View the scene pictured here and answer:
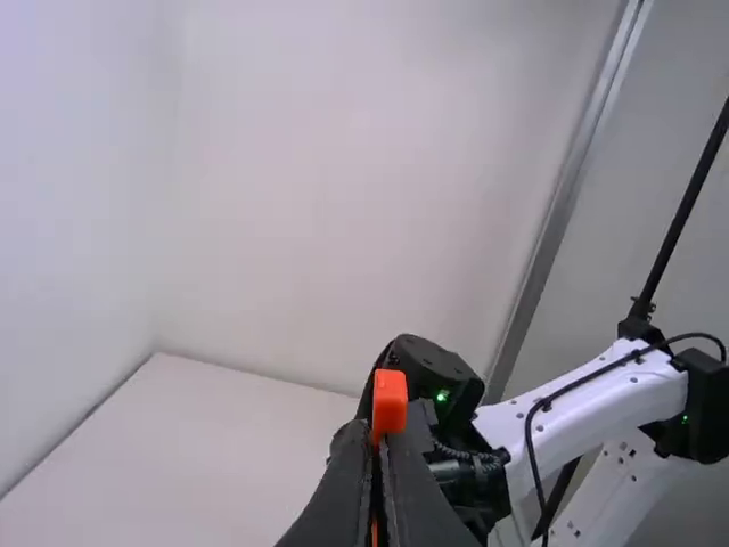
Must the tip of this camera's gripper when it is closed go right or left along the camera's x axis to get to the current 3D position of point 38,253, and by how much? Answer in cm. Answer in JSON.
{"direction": "left", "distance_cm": 45.8}

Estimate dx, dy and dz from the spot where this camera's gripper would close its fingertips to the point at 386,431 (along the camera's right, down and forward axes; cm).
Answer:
(0.2, -0.6, -1.3)

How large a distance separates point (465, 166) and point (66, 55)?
2.199 ft

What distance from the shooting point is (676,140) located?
83.9cm

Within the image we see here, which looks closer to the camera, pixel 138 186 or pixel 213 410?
pixel 138 186

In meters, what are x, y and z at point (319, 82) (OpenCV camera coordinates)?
(-0.107, -0.379, 0.861)

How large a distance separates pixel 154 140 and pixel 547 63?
75.6 cm

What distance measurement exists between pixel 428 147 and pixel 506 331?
0.42 meters

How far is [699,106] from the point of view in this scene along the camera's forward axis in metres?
0.82

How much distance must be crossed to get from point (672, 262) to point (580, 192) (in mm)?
263

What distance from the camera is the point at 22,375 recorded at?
2.037 feet

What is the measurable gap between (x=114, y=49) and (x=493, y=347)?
0.90 meters

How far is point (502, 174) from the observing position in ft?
2.94

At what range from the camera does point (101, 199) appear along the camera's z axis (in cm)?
71.6

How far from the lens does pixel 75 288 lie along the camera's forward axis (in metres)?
0.70

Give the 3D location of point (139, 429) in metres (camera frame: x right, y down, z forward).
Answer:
(-0.421, 0.271, 0.789)

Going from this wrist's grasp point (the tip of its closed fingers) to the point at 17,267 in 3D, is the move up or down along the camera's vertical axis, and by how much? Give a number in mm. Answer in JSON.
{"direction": "up", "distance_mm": 48}

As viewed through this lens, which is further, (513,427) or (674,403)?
(674,403)

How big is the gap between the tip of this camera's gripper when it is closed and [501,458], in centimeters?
27.7

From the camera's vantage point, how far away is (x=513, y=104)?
0.86 meters

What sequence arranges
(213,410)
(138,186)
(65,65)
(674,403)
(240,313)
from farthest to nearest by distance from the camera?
1. (240,313)
2. (213,410)
3. (138,186)
4. (65,65)
5. (674,403)

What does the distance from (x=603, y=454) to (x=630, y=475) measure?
0.103ft

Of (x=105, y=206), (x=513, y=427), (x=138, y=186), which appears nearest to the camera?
(x=513, y=427)

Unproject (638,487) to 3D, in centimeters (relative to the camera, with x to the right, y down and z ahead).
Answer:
(25.6, 20.3, 42.6)

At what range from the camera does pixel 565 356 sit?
0.97 metres

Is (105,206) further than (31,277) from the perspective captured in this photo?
Yes

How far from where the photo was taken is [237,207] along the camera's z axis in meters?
0.94
